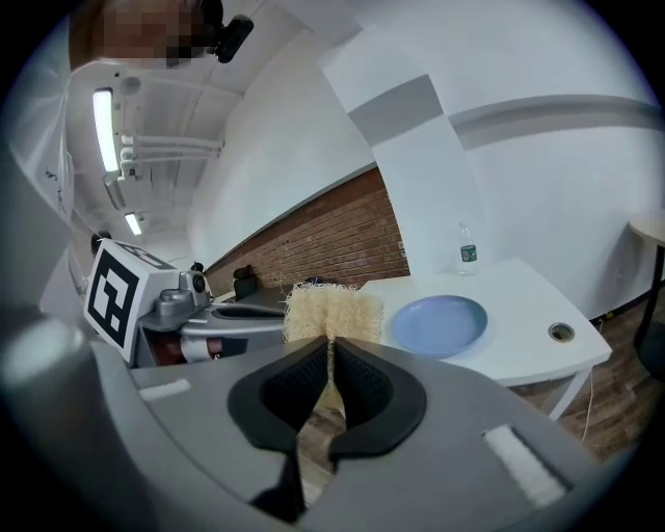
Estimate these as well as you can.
Estimate the distance from the camera to the sponge @ (x=329, y=312). Answer: 113 mm
How far is point (x=256, y=190) from where the picture was taken? Answer: 1372 mm
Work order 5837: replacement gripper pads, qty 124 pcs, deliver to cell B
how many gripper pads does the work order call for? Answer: 124 pcs
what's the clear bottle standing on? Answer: The clear bottle is standing on the white table.
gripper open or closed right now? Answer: closed on an object
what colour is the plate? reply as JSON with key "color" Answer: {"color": "blue"}
What distance separates point (x=239, y=282) from the camera? Answer: 2020 mm
